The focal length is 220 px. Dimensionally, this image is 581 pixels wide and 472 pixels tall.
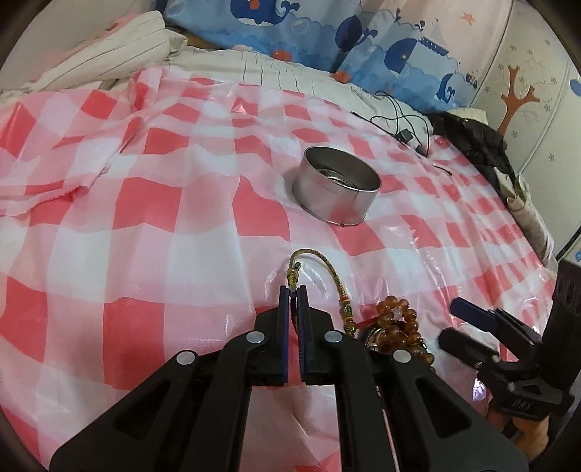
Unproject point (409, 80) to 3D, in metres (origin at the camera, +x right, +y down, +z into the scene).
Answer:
(0.577, -0.750, 0.758)

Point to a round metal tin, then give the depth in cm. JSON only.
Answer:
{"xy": [336, 185], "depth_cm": 21.1}

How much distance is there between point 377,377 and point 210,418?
5.8 cm

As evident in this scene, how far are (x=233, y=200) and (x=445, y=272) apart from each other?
10.16 inches

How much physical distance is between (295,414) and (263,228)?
136 mm

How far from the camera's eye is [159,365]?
0.305 ft

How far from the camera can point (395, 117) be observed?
69.1 centimetres

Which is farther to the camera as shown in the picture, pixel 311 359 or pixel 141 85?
pixel 141 85

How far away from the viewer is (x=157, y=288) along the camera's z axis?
0.119m

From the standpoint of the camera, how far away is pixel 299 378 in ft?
0.374

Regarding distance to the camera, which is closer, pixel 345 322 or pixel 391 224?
pixel 345 322

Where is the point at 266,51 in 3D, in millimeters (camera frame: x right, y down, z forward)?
(-93, -770, 689)

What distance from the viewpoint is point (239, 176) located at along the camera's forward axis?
18.1cm

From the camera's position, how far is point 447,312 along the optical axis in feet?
0.638

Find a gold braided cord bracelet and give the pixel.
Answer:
(337, 281)

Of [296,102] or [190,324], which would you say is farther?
[296,102]

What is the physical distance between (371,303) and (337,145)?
284 mm

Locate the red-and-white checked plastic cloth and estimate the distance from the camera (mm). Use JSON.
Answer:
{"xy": [145, 236], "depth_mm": 134}

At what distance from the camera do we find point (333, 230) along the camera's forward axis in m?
0.229

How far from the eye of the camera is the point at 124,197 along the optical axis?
14.3 centimetres
